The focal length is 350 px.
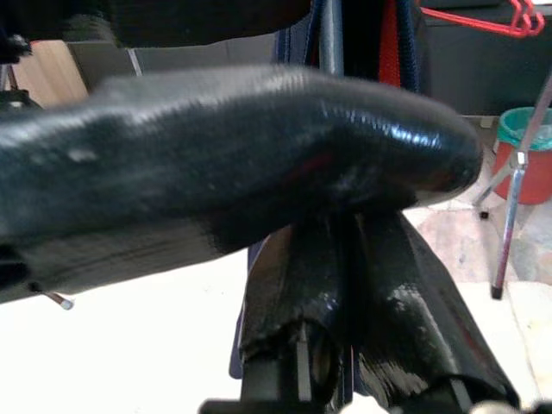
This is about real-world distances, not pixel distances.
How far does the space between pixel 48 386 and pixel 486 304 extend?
113.9 centimetres

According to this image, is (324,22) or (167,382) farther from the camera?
(167,382)

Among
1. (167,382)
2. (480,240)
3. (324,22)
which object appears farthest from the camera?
(480,240)

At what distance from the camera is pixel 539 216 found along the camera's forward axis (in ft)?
3.745

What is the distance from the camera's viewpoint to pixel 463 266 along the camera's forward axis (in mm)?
1016

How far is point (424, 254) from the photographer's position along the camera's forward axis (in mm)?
63

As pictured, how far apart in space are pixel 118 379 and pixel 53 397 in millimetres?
158

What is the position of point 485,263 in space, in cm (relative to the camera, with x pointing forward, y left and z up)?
(101.5, -60.2, -18.1)

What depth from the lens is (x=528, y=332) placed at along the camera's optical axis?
854 mm

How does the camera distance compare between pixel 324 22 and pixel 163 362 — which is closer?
pixel 324 22

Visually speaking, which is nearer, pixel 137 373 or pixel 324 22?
pixel 324 22

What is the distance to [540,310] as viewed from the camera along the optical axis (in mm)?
894

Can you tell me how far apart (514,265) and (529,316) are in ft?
0.540

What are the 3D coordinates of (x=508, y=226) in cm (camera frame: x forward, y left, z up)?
(91.2, -60.1, -6.6)

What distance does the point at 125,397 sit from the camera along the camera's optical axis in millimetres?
839

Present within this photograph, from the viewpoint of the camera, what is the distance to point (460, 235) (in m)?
1.110

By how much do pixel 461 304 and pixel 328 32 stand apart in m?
0.070

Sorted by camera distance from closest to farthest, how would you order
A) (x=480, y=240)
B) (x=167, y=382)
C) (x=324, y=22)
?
1. (x=324, y=22)
2. (x=167, y=382)
3. (x=480, y=240)

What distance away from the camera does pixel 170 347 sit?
3.031ft

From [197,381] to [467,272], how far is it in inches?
30.81

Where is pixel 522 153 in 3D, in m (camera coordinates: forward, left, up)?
(0.880, -0.614, 0.118)

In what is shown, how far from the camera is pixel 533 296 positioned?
3.031ft

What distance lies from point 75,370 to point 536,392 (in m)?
1.089
